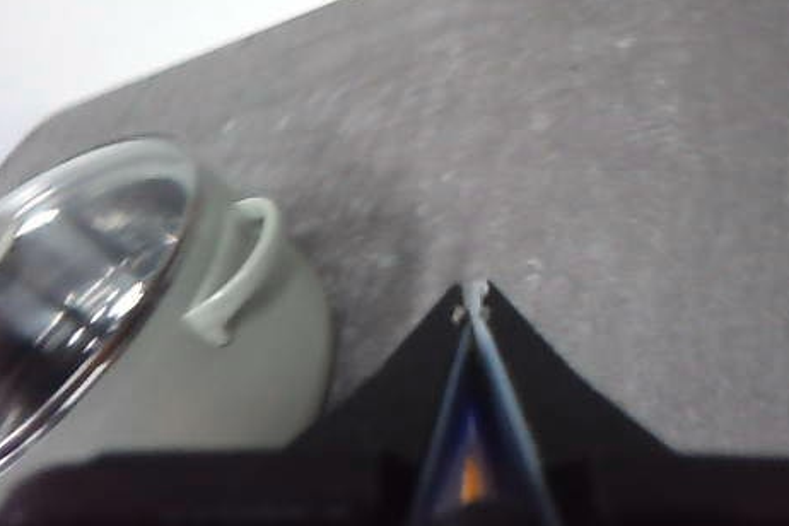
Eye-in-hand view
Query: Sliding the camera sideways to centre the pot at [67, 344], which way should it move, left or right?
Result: Left.
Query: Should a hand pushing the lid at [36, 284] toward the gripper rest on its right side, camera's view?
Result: No.
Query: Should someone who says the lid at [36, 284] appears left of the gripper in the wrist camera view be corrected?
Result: No.
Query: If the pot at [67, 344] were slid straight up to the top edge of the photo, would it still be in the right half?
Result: No.
